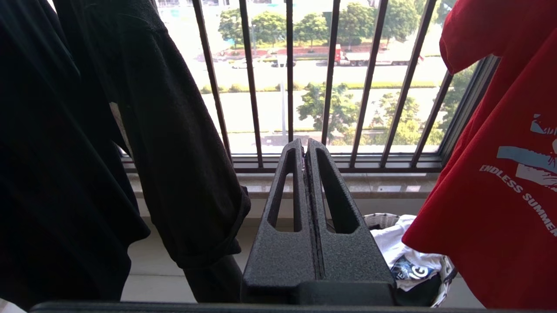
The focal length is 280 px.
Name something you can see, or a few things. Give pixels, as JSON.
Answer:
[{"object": "garment", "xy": [501, 173]}, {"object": "laundry basket", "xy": [383, 217]}]

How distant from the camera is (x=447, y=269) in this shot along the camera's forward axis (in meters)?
0.71
